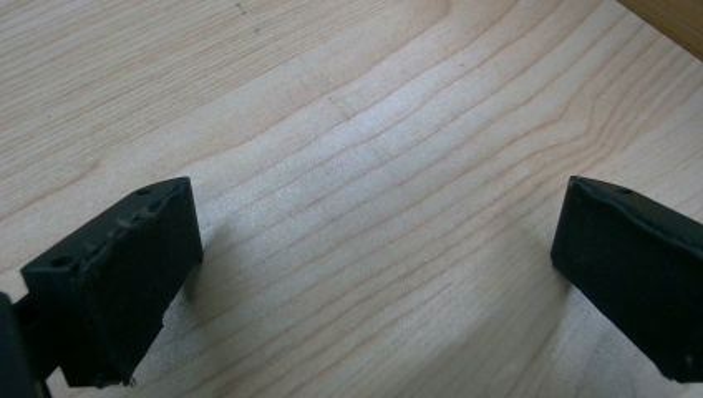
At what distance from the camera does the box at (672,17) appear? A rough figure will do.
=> The camera sees the box at (672,17) at a depth of 12cm.
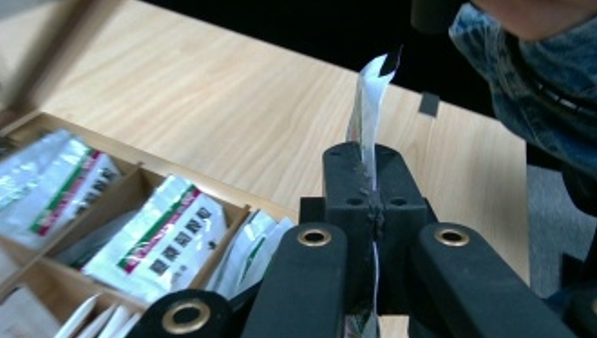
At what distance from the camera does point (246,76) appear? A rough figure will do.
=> The camera sees point (246,76) at a depth of 45cm.
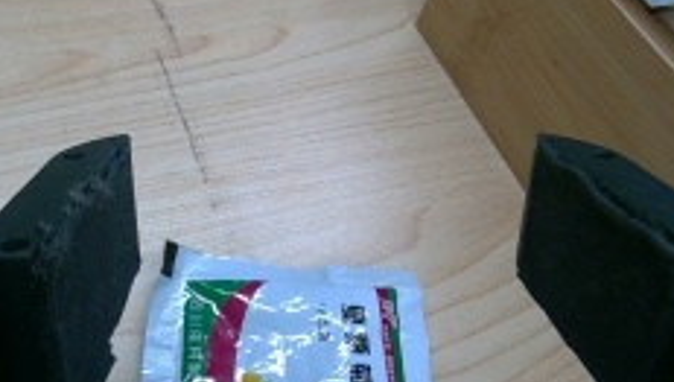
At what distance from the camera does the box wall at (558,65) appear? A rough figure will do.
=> The camera sees the box wall at (558,65) at a depth of 22cm.
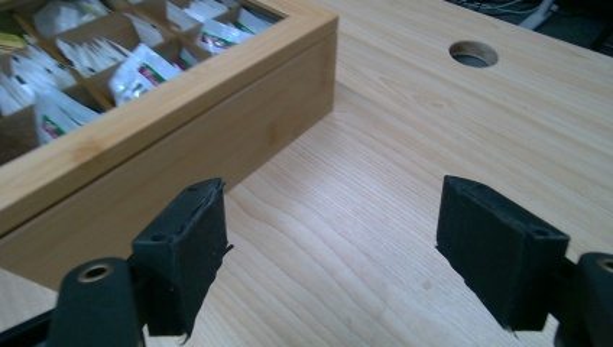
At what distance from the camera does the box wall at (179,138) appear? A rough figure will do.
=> The camera sees the box wall at (179,138) at a depth of 17cm.
